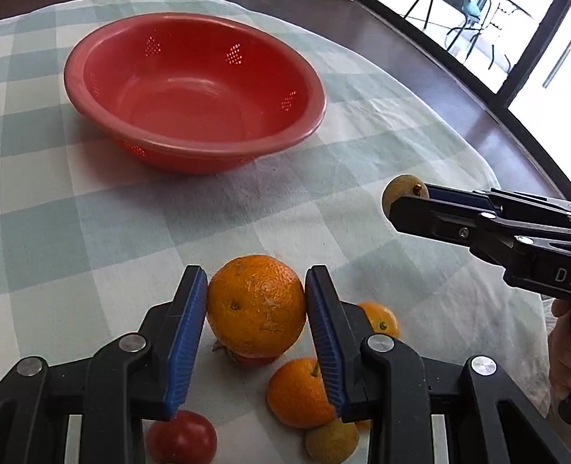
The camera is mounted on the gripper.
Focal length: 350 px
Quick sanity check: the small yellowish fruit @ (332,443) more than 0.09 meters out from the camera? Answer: Yes
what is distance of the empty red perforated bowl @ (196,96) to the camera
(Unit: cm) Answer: Looking through the camera, the empty red perforated bowl @ (196,96) is about 28.9 centimeters away.
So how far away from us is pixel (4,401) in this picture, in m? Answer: Pixel (4,401) is at a depth of 0.050 meters.
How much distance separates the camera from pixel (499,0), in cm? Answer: From the viewpoint of this photo, pixel (499,0) is 223.4 centimeters away.
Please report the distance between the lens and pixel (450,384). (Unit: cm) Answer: From the viewpoint of this photo, pixel (450,384) is 7.3 centimeters away.
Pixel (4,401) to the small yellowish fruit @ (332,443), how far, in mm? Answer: The distance from pixel (4,401) to the small yellowish fruit @ (332,443) is 144 millimeters.
